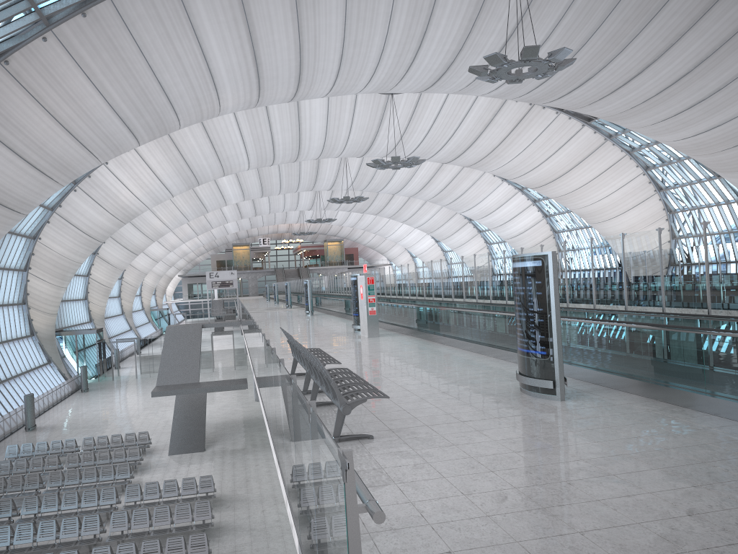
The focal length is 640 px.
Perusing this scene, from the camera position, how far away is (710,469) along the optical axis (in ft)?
16.5

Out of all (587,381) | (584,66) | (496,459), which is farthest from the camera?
(584,66)

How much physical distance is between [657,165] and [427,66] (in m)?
25.3

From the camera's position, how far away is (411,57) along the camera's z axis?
3047 centimetres

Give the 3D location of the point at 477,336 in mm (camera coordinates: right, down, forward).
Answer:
(2309, 1266, 13607)

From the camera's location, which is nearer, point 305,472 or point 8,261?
point 305,472

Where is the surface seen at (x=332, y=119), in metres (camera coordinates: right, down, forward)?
(-2.56, -11.09, 45.02)

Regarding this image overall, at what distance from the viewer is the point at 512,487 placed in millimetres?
4887

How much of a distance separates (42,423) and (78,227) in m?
14.7

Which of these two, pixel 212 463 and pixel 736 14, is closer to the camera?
pixel 212 463

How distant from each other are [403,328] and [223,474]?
9.18 meters

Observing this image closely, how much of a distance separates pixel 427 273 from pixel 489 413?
47.4ft

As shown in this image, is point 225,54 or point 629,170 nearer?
point 225,54

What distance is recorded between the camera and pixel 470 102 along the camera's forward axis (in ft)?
148

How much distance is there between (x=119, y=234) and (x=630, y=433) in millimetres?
60458

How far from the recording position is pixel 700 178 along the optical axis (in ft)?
152

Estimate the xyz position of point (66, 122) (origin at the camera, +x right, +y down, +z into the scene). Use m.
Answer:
(-12.34, -6.31, 26.08)

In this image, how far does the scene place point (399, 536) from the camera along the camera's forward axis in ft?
13.4

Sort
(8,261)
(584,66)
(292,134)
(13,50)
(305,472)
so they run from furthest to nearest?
(292,134), (8,261), (584,66), (13,50), (305,472)

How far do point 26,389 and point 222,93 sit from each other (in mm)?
22409

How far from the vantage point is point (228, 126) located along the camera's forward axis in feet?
141

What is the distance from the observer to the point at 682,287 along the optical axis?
9.54m

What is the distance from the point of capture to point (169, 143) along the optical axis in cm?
4213
